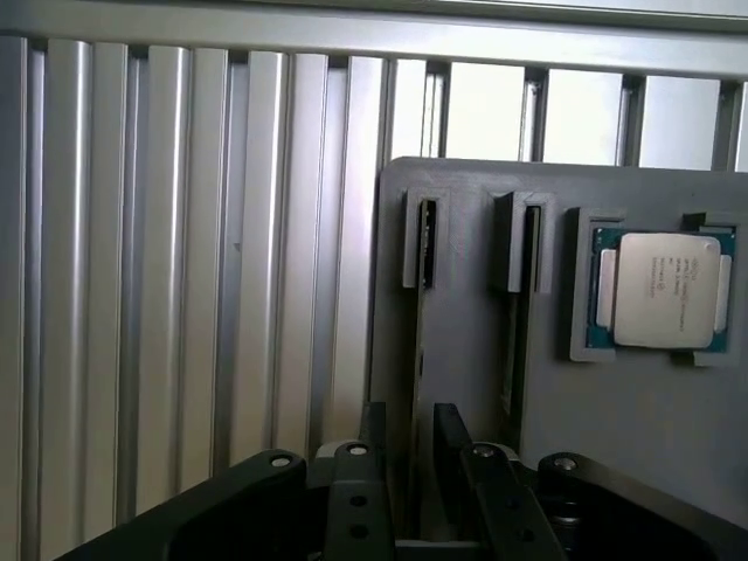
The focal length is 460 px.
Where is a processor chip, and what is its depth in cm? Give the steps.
Location: (669, 271)
Opposite edges: (662, 347), (670, 234)
Size in pixels = √((670 - 662)² + (347 - 234)²) = 113 px
True size ≈ 4.2 cm
Depth = focal length · true size / size in pixels = 460 · 4.2 / 113 = 17.1 cm
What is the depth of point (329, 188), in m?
0.189
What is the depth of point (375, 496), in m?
0.087
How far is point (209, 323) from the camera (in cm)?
19.0
